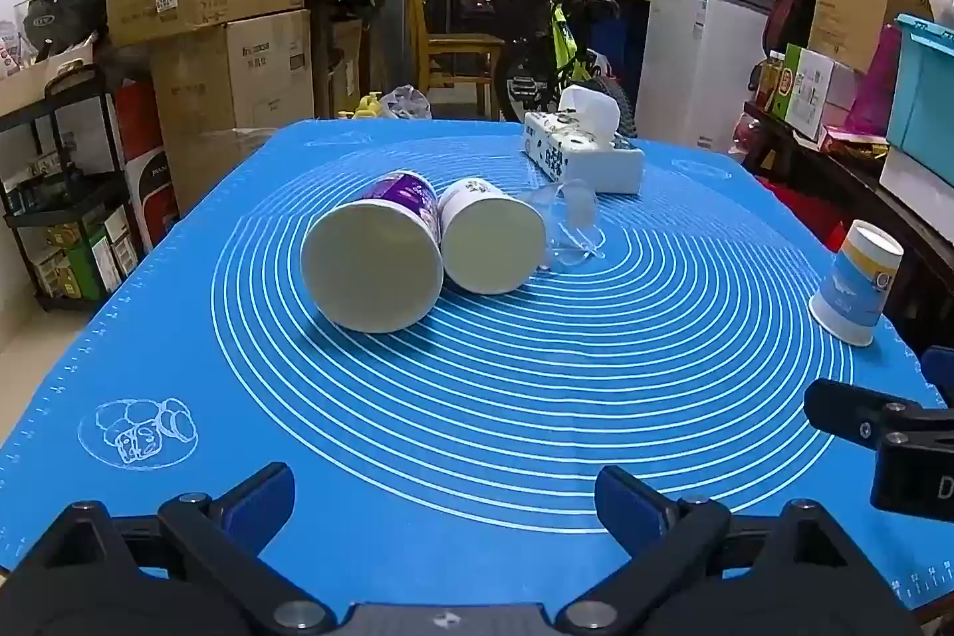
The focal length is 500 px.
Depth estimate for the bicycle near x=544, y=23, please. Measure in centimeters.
Around 135.6 centimeters.
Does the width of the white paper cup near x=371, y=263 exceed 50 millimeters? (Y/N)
Y.
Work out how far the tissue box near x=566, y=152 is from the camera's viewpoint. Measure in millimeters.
Around 439 millimeters.
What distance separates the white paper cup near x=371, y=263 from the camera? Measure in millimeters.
Around 267 millimeters.
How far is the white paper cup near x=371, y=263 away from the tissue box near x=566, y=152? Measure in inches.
Around 10.7 inches.
